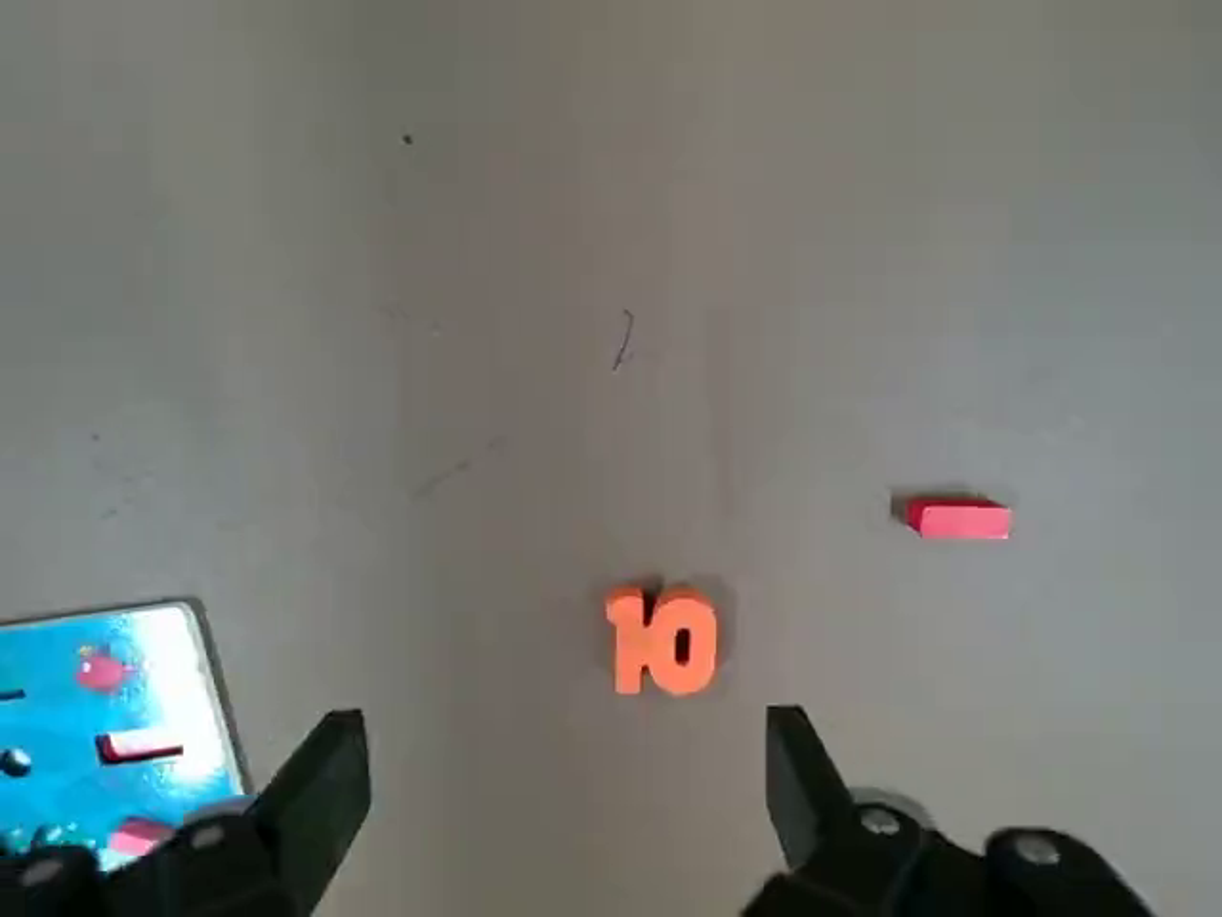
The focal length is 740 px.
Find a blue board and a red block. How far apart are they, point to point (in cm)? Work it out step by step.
Blue board: pixel (90, 677), depth ≈ 27.6 cm
Red block: pixel (961, 520), depth ≈ 25.7 cm
Offset across the image ≈ 32.4 cm
Depth offset = 27.6 − 25.7 = 1.9 cm
Straight-line distance = √(offset across the image² + depth offset²) = √(32.4² + 1.9²) = 32.5 cm
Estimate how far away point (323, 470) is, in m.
0.266
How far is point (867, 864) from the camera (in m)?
0.089
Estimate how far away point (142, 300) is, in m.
0.255
